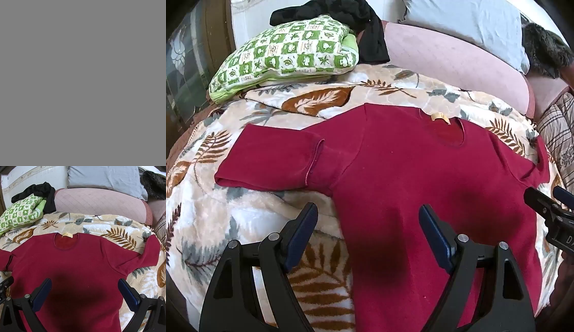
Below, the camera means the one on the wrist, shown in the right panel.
Of pixel column 438, row 247 and pixel column 301, row 165, the shallower in depth is pixel column 438, row 247.
The picture puts pixel column 342, row 271 at a depth of 137 millimetres.
The distance from the camera to pixel column 372, row 202 is 171 millimetres.
From the look of it, pixel column 260, row 134 is 199 millimetres from the camera.
